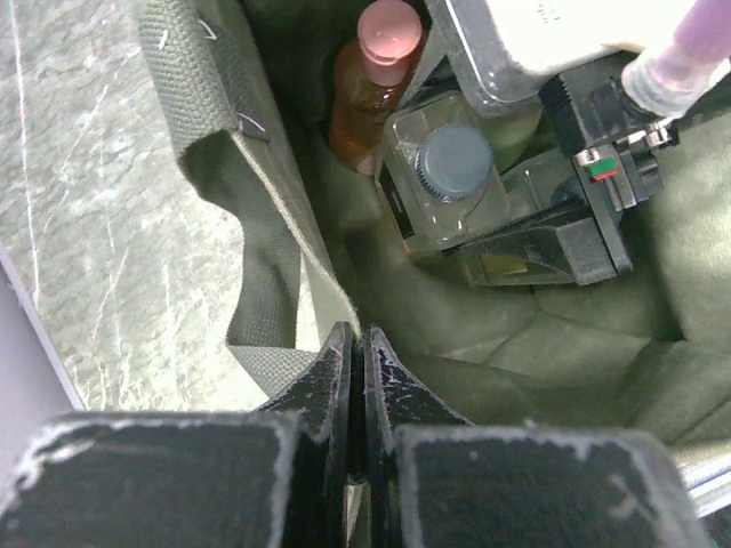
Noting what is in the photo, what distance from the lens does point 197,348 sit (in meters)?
0.421

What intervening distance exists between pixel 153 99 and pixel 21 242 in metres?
0.186

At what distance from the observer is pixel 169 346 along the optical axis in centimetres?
42.1

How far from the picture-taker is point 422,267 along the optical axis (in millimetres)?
414

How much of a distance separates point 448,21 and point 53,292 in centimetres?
45.5

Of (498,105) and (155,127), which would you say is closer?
(498,105)

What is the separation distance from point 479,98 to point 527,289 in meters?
0.318

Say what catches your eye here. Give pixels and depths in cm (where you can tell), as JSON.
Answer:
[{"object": "strap handle", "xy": [268, 297]}, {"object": "amber bottle", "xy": [371, 80], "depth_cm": 24.0}, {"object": "held bottle", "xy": [546, 183], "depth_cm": 24.4}]

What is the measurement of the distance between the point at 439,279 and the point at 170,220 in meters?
0.258

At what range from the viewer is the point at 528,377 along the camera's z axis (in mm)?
308

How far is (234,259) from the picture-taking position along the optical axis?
42.1 cm

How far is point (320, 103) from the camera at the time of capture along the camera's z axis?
0.348m

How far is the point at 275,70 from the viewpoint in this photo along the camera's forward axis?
29.0 cm

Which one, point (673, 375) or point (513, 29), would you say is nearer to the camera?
point (513, 29)

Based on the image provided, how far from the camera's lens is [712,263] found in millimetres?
202

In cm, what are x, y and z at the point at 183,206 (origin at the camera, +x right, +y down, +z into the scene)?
(-17.1, -6.7, 42.1)

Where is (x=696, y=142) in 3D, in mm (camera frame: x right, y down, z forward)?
(148, -60, 197)

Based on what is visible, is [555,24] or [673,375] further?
[673,375]
